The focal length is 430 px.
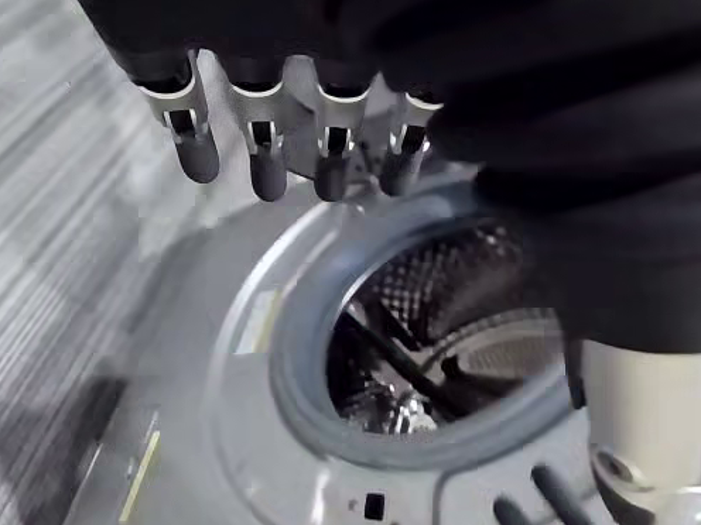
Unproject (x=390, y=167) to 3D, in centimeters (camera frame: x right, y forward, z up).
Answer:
(1.5, 16.2, 3.7)

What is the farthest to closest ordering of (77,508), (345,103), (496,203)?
1. (77,508)
2. (345,103)
3. (496,203)

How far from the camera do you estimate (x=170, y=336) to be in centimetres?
63.3

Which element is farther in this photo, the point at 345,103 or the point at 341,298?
the point at 341,298

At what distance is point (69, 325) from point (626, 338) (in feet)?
2.000

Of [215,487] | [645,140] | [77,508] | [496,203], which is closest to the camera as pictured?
[645,140]

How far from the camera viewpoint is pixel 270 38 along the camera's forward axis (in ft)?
0.246

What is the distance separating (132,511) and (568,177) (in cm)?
53.7

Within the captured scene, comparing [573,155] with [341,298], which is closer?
[573,155]

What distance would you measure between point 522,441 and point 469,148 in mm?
246

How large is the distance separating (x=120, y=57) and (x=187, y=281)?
2.055ft

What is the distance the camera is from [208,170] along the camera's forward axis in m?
0.166

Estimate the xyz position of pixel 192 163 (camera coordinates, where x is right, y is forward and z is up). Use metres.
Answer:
(-0.059, 0.159, 0.037)

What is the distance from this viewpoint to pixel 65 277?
1.772ft

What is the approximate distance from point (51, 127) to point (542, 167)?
26.67 inches

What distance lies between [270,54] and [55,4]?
0.736m

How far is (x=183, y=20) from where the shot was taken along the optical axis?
74mm

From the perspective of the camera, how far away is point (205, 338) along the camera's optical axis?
0.574 meters

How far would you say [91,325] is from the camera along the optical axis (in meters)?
0.553

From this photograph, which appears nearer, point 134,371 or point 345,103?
point 345,103

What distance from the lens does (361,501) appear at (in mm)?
298

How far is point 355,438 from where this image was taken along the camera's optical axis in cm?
33.5

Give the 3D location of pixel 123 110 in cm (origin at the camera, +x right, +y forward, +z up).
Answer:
(-35.0, 65.3, 23.5)
